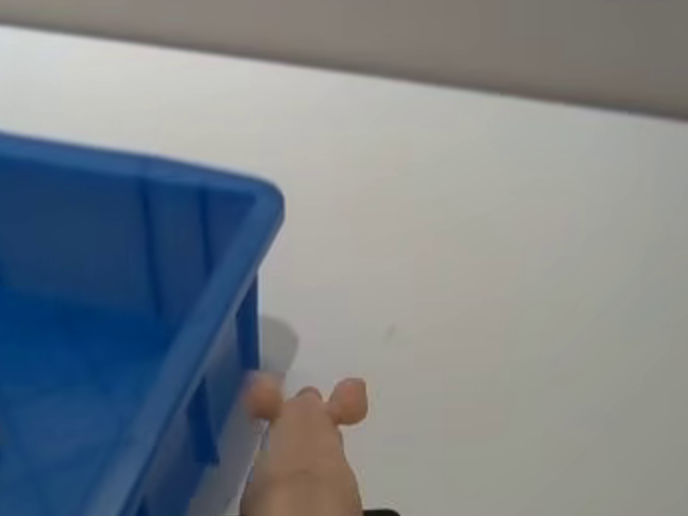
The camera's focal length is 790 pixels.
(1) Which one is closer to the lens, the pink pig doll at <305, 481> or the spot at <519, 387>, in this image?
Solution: The pink pig doll at <305, 481>, I think.
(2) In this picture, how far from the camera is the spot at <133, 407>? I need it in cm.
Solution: I'd say 28.3 centimeters.
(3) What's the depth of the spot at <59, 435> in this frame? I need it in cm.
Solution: The spot at <59, 435> sits about 27.1 centimeters away.
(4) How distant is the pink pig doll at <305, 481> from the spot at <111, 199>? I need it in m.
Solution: Roughly 0.156 meters.
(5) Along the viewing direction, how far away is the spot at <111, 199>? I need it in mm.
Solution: Roughly 285 millimeters.
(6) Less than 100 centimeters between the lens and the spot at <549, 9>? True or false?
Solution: True
